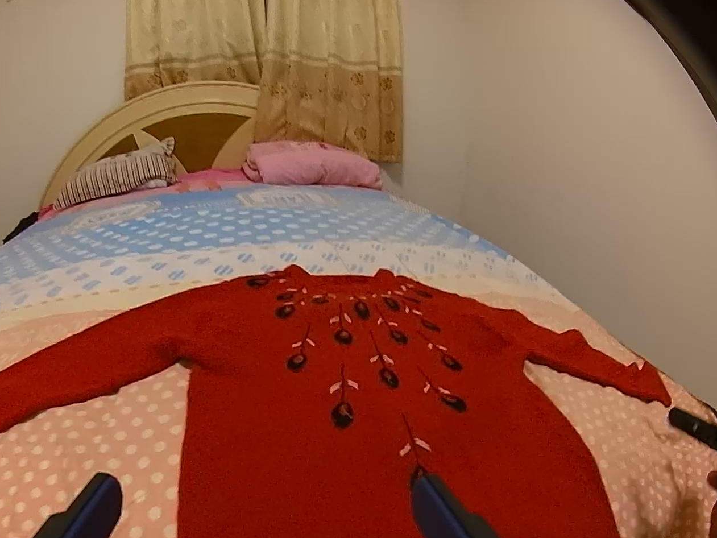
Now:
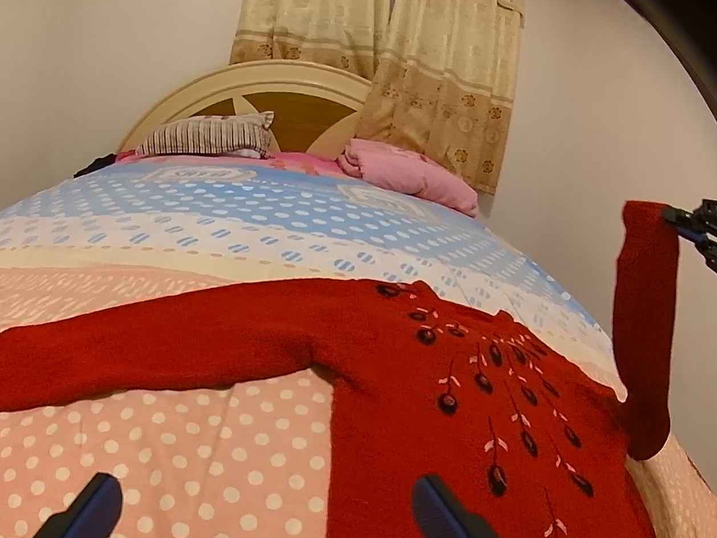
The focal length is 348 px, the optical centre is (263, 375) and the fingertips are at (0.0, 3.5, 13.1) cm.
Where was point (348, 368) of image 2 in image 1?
[202, 354]
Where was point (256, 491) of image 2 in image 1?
[131, 458]
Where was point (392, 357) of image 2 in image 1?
[248, 336]
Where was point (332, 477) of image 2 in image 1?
[186, 438]
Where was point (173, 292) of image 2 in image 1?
[79, 330]
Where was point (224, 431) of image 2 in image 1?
[111, 422]
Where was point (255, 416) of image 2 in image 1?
[133, 407]
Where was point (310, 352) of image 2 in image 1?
[175, 350]
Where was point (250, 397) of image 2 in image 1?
[131, 394]
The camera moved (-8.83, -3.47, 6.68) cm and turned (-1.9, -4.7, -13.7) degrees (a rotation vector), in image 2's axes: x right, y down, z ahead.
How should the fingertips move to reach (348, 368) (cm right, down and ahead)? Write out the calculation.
In image 1: (202, 354)
Lens distortion: small
Without the rotation = (202, 354) rotated by (1.9, 4.7, 13.7) degrees = (239, 332)
Parallax in x = 239 − 348 = -109 px
Pixels from centre = 239 − 263 = -24 px
Depth = (focal length × move right − pixels from centre × move ahead) ÷ parallax = (348 × (-8.83) − (-24) × 6.68) ÷ (-109) = (-3072.84 − (-160.32)) ÷ (-109) = -2912.52 ÷ (-109) = 26.7 cm
Right of the camera ≈ 6.7 cm
Down from the camera ≈ -0.6 cm
Offset = (right, down, depth) − fingertips = (6.7, -0.6, 26.7) − (0.0, 3.5, 13.1) = (6.7, -4.1, 13.6) cm
Between the fingers? no
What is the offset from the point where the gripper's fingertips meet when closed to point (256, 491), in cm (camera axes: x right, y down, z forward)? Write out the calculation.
In image 1: (131, 458)
Lens distortion: too large to triangulate
Depth ≈ 19.2 cm
Right of the camera ≈ -0.4 cm
Down from the camera ≈ 6.6 cm
Offset = (right, down, depth) − fingertips = (-0.4, 6.6, 19.2) − (0.0, 3.5, 13.1) = (-0.4, 3.1, 6.1) cm
Between the fingers? no
